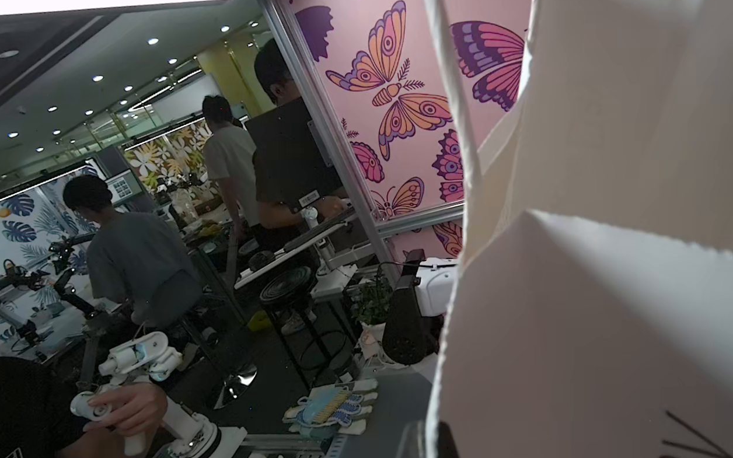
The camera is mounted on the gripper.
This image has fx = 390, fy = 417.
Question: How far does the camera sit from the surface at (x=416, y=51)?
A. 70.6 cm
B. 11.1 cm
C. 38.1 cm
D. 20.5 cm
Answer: A

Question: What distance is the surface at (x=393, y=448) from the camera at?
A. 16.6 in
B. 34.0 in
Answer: B

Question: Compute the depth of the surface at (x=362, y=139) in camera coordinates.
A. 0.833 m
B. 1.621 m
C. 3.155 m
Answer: A

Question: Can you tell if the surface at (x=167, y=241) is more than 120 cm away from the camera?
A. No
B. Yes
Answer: B

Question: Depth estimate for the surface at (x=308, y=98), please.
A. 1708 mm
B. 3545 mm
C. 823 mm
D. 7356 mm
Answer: C

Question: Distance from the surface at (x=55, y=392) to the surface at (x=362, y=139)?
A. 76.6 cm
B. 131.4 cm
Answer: A

